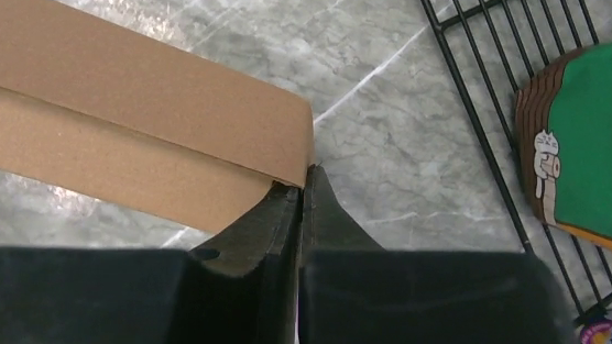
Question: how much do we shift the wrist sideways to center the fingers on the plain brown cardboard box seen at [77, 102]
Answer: 0.066 m left

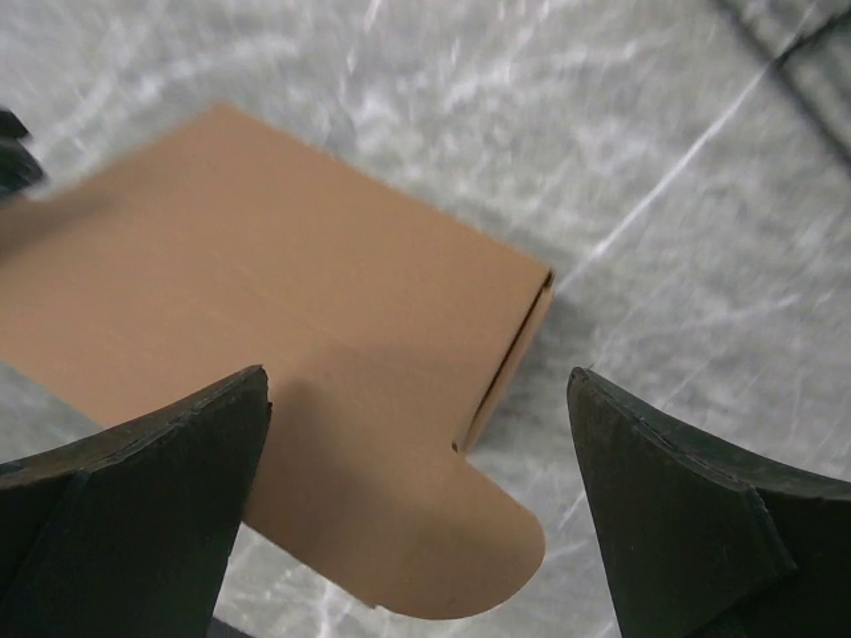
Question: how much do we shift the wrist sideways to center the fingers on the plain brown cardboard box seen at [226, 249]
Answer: 0.070 m left

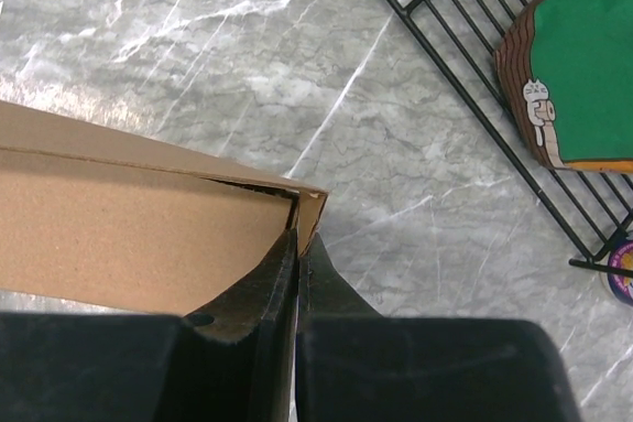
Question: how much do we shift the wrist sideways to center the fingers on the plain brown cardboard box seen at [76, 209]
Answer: 0.071 m left

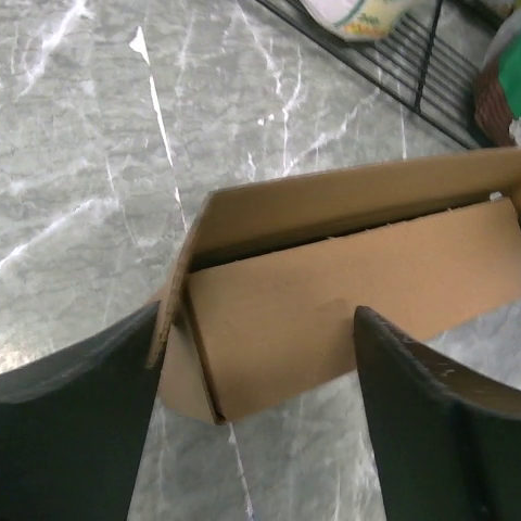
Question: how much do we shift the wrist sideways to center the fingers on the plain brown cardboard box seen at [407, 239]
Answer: 0.059 m right

